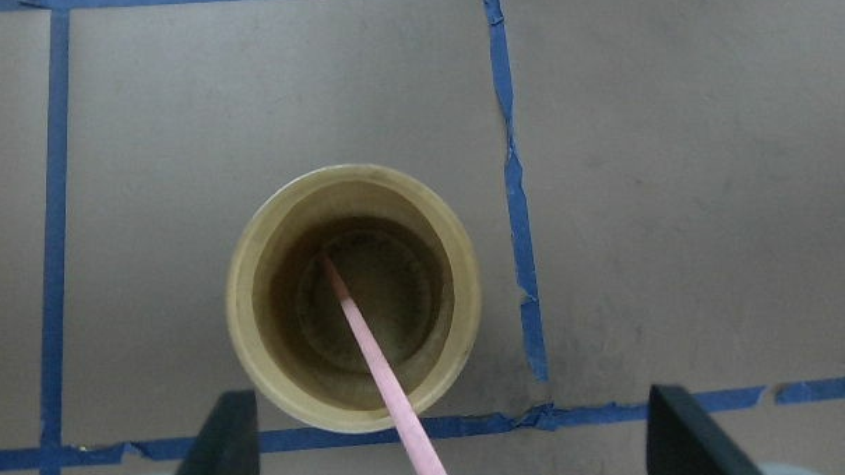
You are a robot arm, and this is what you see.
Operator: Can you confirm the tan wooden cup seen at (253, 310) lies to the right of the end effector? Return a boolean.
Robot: False
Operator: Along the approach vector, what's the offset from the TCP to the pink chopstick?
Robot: Along the gripper's pointing direction, the pink chopstick lies ahead of the fingertips by 6.3 centimeters.
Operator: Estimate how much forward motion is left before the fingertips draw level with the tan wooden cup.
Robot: The gripper's remaining advance to be level with the tan wooden cup is 5.5 centimeters.
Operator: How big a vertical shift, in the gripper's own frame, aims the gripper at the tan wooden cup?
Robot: On the wrist cam picture, the tan wooden cup is away from where the fingers aim, vertically, by 0.8 centimeters up.
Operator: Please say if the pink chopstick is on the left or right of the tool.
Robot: To bring the tool in line with the pink chopstick, nudge it left.
